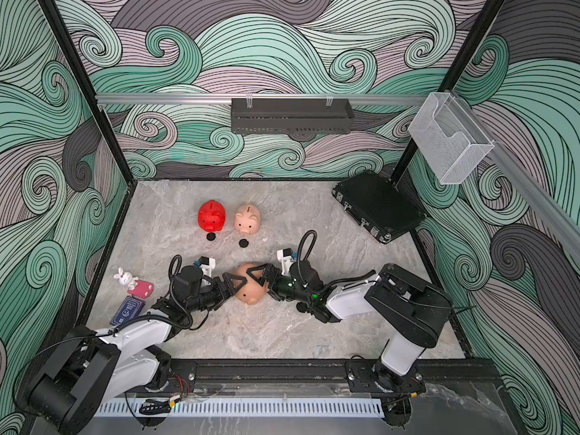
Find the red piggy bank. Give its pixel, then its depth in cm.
(211, 215), 99.4 cm
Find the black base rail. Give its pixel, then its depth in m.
(327, 376), 0.760 m
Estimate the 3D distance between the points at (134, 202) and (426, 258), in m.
1.17
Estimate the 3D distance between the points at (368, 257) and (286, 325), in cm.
39.2
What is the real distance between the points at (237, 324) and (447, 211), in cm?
80.2
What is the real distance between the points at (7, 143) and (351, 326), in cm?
102.7
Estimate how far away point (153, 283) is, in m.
0.92
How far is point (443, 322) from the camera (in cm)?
46.8
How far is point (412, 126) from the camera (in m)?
0.99
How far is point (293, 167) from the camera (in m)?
1.24
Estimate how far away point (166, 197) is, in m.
1.18
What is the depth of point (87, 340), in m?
0.47
